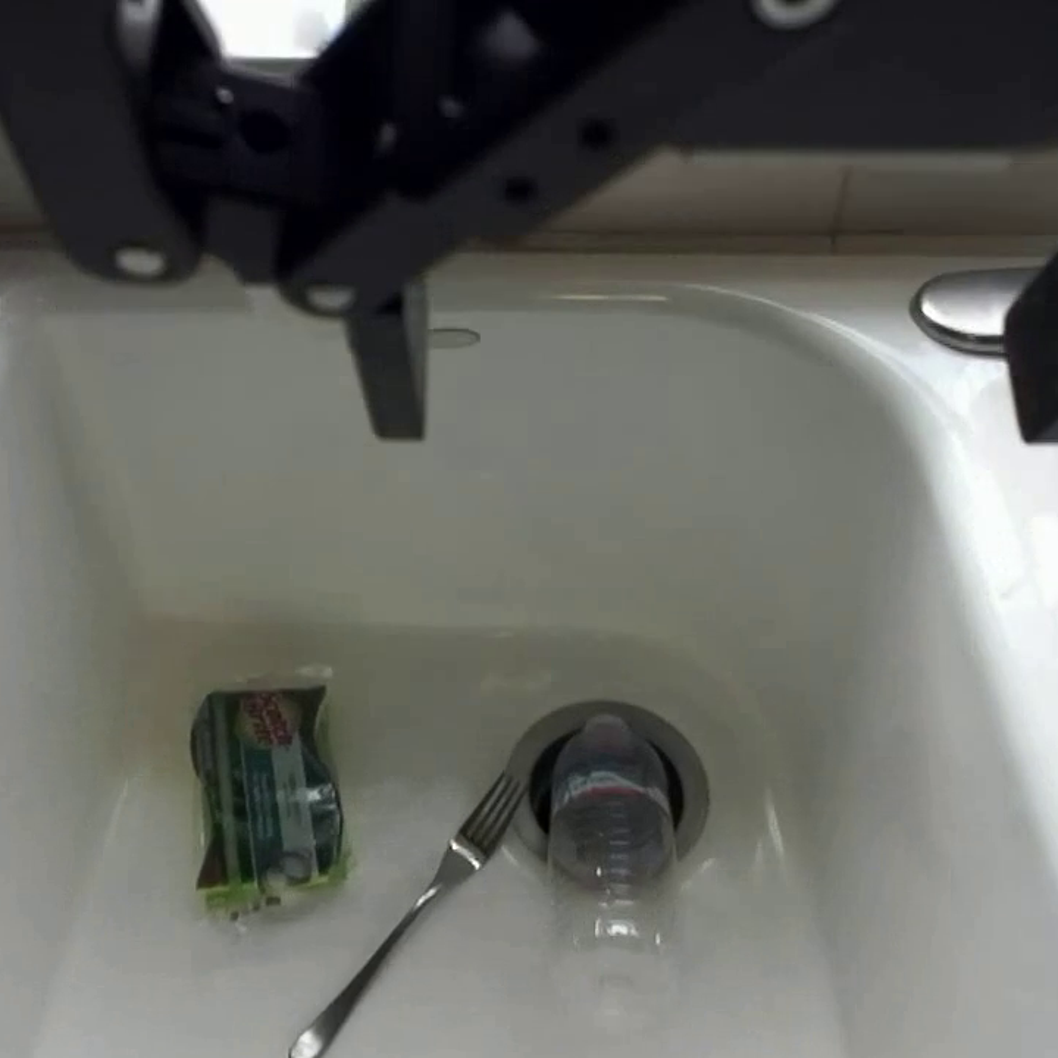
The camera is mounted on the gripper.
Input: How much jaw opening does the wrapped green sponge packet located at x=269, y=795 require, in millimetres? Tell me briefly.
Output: 50 mm or so.
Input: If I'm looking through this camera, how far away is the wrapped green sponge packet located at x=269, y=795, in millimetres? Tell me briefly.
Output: That's 394 mm.
